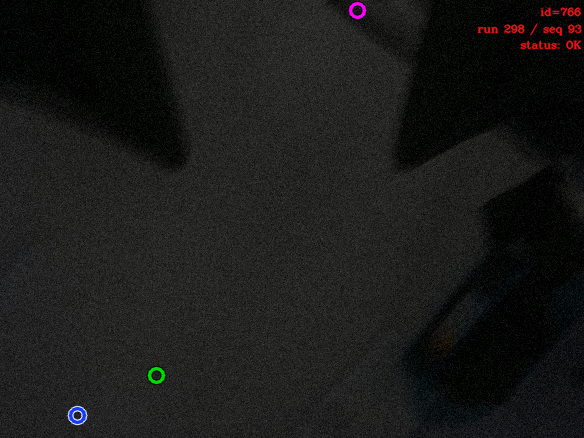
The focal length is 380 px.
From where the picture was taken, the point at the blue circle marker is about 53.2 centimetres away.
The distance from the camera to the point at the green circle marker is 54.7 centimetres.
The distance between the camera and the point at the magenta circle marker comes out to 41.1 centimetres.
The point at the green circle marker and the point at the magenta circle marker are 54.9 centimetres apart.
